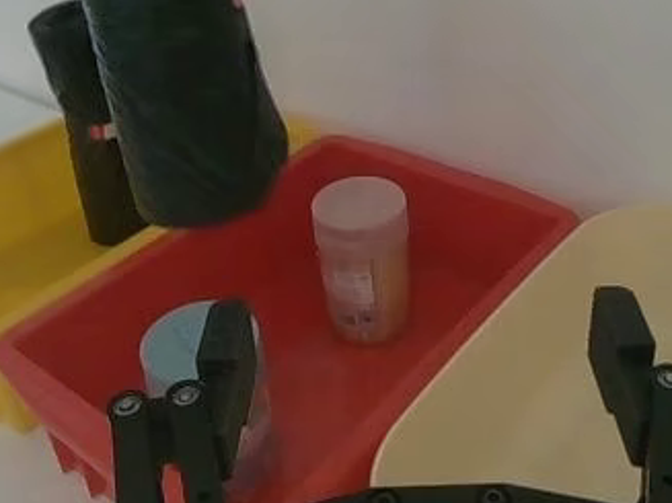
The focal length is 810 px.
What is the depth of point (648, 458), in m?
0.14
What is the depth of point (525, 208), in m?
0.44
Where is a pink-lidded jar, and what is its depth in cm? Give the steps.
Position in the image: (360, 214)
Endpoints: (360, 177), (360, 341)
Size in pixels = 341 - 177 = 164 px
Actual size ≈ 8.9 cm
Distance from the camera = focal length * actual size / size in pixels = 810 * 8.9 / 164 = 44.0 cm
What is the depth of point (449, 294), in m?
0.47
